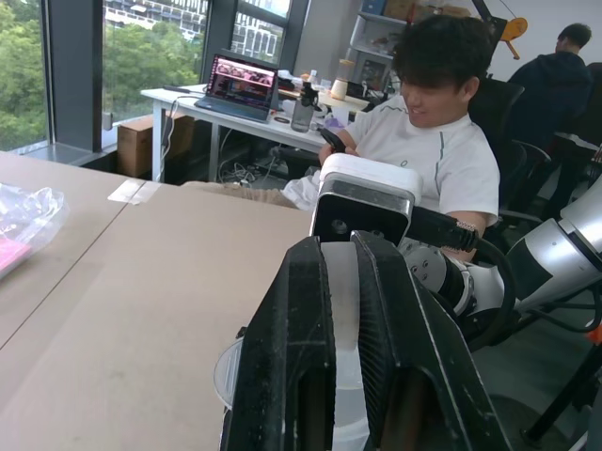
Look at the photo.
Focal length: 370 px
which one closer to camera, the point at (362, 242) or the point at (325, 222)? Tell me briefly. Answer: The point at (362, 242) is the nearer one.
Please report the distance between the lens and the point at (571, 266). Tell me briefly. Answer: Close to 29.0cm.
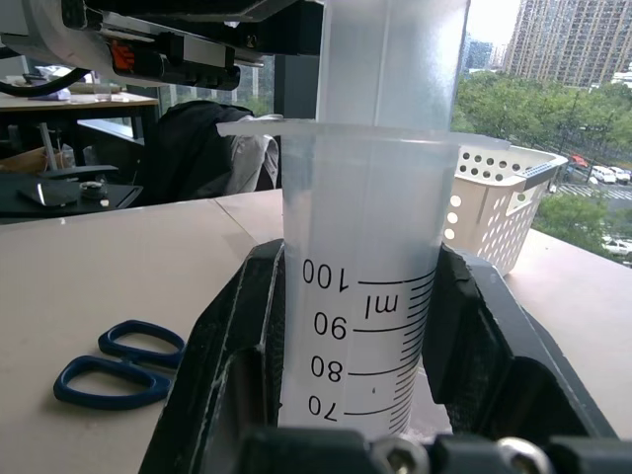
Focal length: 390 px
Please report the distance between the lens and the point at (317, 163). Tell me briefly. Answer: Close to 7.6cm.
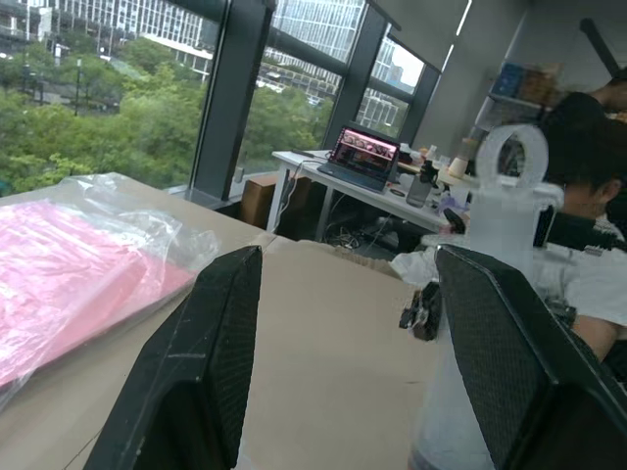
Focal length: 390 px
Please report the distance between the lens and the point at (16, 201). Tell me briefly. Answer: Close to 53.6cm.
